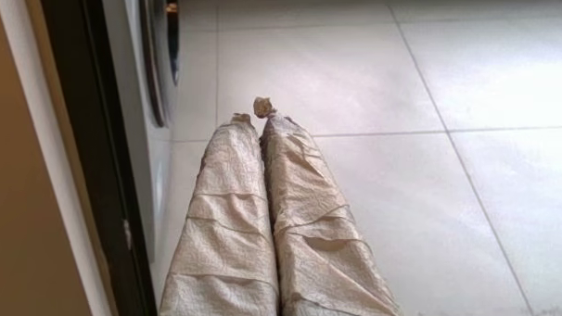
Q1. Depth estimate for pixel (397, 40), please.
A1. 1.91 metres

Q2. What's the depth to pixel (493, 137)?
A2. 1.59 metres

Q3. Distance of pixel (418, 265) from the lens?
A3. 1.28 metres

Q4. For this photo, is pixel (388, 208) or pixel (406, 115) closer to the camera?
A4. pixel (388, 208)

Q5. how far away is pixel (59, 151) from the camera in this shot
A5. 0.56 metres

